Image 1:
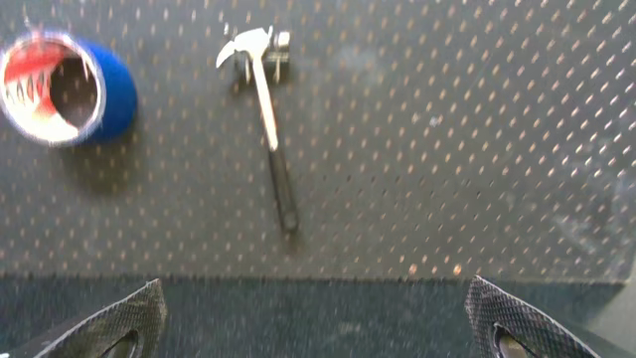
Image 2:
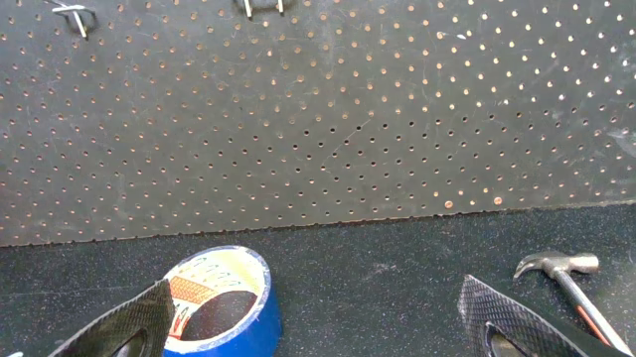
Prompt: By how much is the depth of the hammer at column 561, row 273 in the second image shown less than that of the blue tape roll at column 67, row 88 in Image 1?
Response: 2.4 in

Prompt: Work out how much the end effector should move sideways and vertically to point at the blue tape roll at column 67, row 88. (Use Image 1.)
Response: left 9.7 in, up 0.2 in

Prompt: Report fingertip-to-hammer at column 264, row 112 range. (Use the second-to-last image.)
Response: 9.4 in

